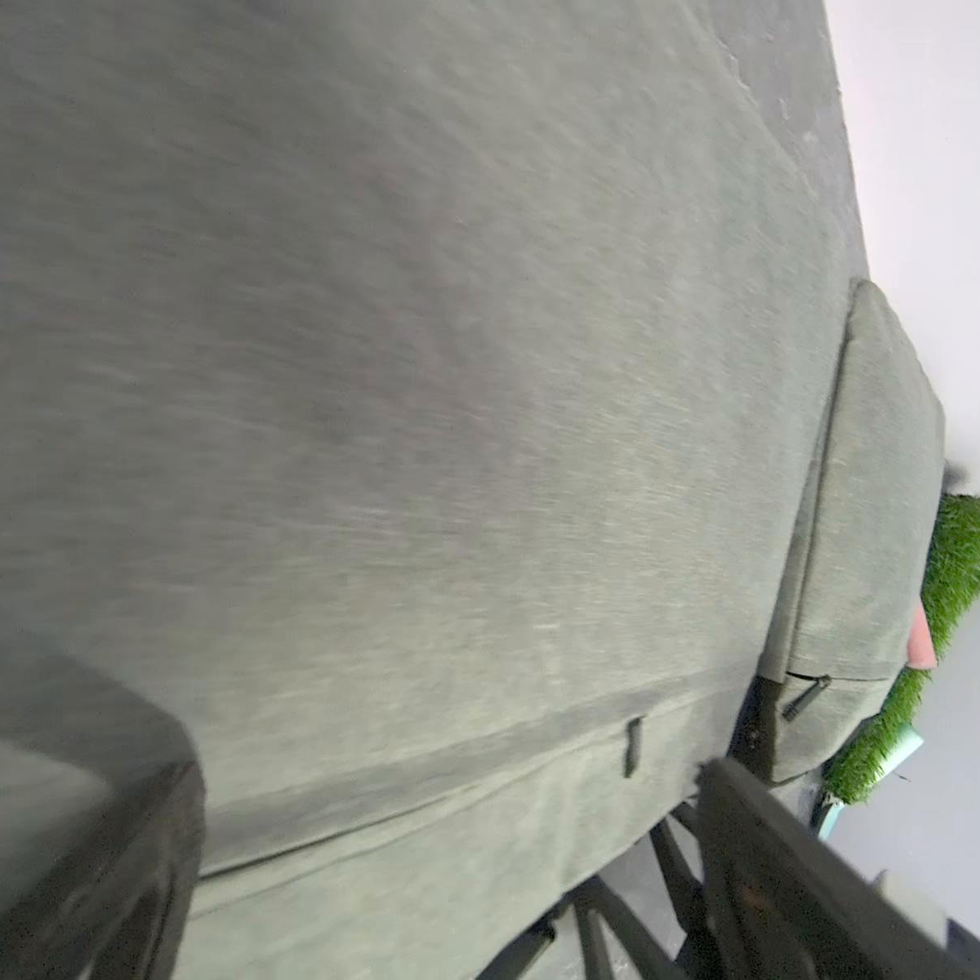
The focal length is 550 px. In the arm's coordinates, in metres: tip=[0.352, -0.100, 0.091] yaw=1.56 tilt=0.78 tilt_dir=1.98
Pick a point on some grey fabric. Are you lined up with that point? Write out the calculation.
Grey fabric: pixel (306, 338)
Going straight down, the gripper lands at: (335, 709)
Error right in the image ~ -0.006 m
Error up in the image ~ 0.073 m
Image right, in the arm's axes = (cos(yaw), sin(yaw)) = (cos(1.56), sin(1.56)) = (0.011, 1.000)
Image up, in the arm's axes = (-sin(yaw), cos(yaw)) = (-1.000, 0.011)
Move = error right * image right + error up * image up = -0.006 * (0.011, 1.000) + 0.073 * (-1.000, 0.011) = (-0.073, -0.005) m
Goal = tip + move = (0.352, -0.100) + (-0.073, -0.005) = (0.279, -0.105) m
Length of the move = sqrt((-0.073)**2 + (-0.005)**2) = 0.073 m
Lined up (within 0.02 m)? 0.073 >= 0.02, so no
